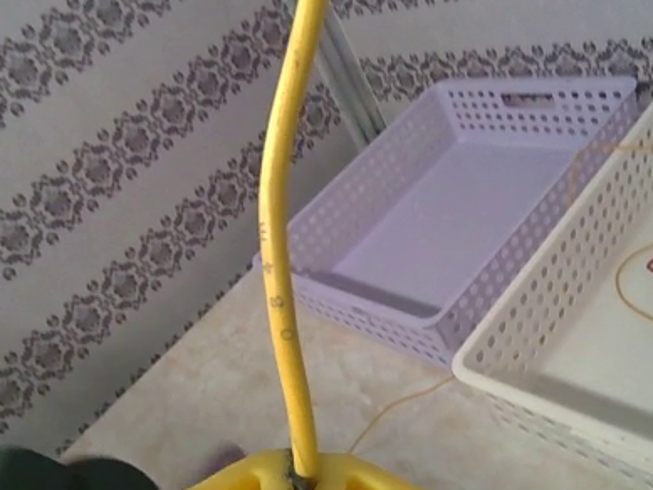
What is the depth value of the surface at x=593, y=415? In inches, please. 18.7 inches
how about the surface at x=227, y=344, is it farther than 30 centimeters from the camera yes
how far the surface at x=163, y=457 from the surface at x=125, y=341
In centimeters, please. 21.5 centimeters
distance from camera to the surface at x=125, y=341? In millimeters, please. 814 millimeters
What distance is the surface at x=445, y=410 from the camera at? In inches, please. 21.1 inches
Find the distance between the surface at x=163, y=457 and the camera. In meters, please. 0.640 meters
